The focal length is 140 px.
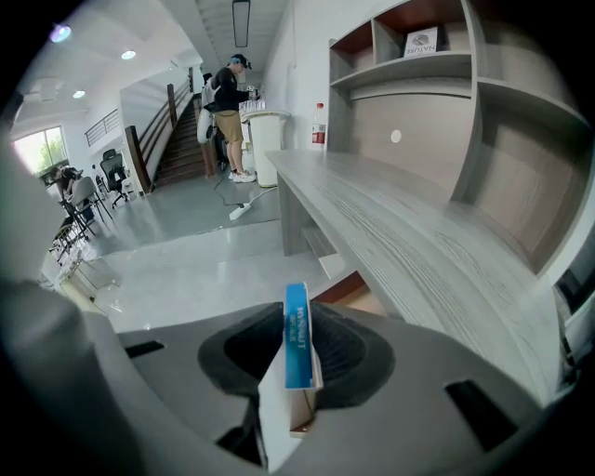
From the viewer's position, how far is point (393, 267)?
0.087 metres

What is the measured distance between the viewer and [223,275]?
0.882 meters

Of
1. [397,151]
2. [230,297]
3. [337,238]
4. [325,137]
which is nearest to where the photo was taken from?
[337,238]

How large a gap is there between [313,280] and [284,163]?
0.715 m

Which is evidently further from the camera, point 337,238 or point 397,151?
point 397,151

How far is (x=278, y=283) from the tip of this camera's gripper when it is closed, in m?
0.799

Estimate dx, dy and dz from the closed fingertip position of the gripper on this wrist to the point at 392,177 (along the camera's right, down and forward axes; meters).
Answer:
(0.241, -0.197, 0.180)

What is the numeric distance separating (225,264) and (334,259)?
0.782 meters

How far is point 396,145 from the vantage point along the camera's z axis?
0.398 metres

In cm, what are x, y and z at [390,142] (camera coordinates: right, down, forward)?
(36.2, -36.0, 41.7)

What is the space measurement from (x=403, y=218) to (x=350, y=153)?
60.1 cm

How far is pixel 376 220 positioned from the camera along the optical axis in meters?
0.134

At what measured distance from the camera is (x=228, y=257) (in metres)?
0.983

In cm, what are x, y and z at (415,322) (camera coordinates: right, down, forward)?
(6.6, 4.8, 5.6)

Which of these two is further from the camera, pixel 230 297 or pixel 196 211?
pixel 196 211

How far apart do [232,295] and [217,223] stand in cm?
50.6

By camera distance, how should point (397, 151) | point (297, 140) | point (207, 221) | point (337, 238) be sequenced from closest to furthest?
point (337, 238) → point (397, 151) → point (207, 221) → point (297, 140)

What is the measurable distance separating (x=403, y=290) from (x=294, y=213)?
0.767 meters

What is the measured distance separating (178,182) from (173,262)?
205.6 centimetres

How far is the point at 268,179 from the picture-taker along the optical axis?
1.396 meters

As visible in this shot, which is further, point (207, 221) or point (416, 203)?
point (207, 221)

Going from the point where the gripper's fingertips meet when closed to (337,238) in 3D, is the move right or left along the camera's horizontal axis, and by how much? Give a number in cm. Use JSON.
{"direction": "right", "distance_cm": 4.4}

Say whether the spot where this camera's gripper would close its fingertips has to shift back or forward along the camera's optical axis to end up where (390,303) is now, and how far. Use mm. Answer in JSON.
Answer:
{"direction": "back", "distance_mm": 37}

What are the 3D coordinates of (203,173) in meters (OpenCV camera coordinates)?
(-1.672, -1.113, 2.079)

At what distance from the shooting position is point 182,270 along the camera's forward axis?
0.862 m

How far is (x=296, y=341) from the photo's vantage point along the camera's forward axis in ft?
0.297

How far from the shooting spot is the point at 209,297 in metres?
0.745
